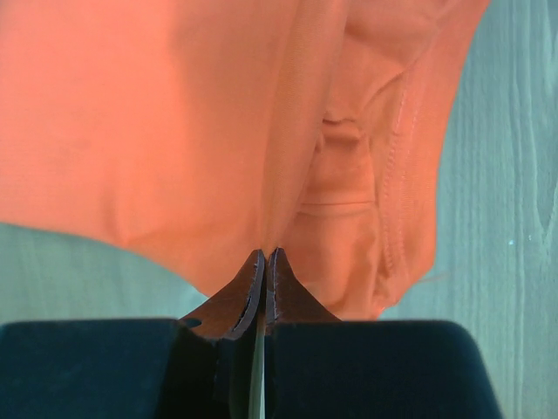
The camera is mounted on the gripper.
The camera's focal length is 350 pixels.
Query: If you stretched a string from the spot at column 152, row 120 straight to the spot at column 50, row 65, how long would it be? Measure in meters.
Result: Roughly 0.065 metres.
Query: What's the as-the-crow-flies distance from the spot at column 27, row 178 to the spot at column 512, row 357? Measure in meters.
Result: Roughly 0.312 metres.
Query: Find the depth of the spot at column 63, row 70. Measure in meters.
Result: Roughly 0.193 metres.
Query: Check whether the distance from the camera to the spot at column 27, row 178 exceeds 0.08 metres. Answer yes or no.
Result: Yes.
Query: What depth would a depth sensor at the camera report for the spot at column 23, row 313? Measure in meters.
Result: Roughly 0.218 metres.
Query: distance camera the spot at column 50, row 65
Measure in meters.
Result: Roughly 0.192 metres.
